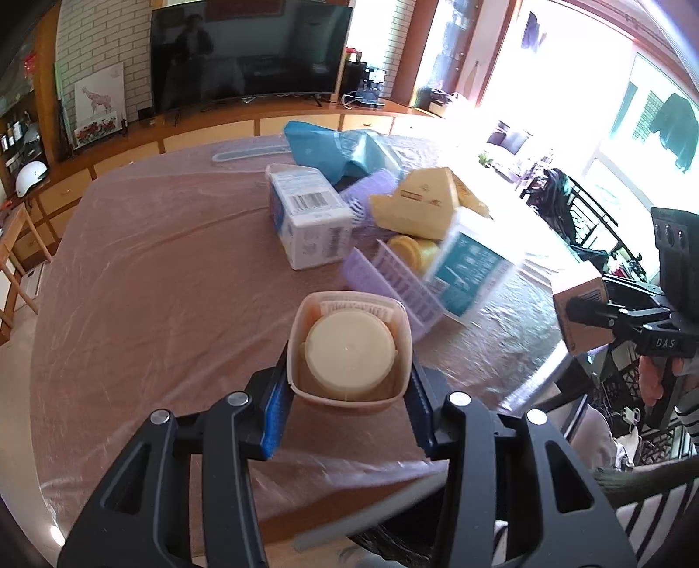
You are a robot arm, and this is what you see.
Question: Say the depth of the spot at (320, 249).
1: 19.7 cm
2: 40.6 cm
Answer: 1

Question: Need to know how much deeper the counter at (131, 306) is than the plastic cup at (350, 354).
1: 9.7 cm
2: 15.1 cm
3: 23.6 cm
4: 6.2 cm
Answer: 4

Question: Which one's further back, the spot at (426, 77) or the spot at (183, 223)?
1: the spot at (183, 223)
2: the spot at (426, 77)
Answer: 2

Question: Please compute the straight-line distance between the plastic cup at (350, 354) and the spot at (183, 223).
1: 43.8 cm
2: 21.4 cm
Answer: 2

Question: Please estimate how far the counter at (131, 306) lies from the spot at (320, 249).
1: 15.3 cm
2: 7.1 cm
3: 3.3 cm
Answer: 1

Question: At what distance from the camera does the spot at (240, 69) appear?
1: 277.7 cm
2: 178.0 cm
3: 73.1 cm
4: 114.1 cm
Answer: 4

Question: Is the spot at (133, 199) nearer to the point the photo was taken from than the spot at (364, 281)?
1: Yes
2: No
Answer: 2

